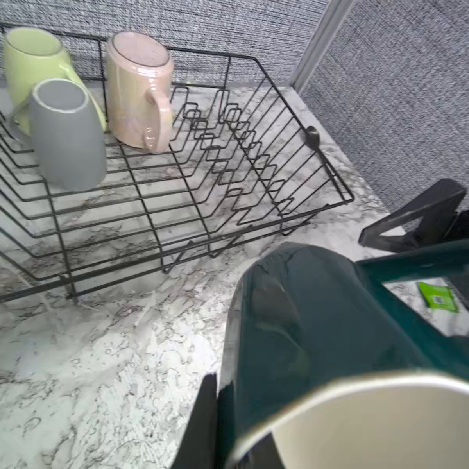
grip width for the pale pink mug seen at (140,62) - 9 cm.
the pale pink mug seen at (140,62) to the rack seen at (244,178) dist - 25 cm.
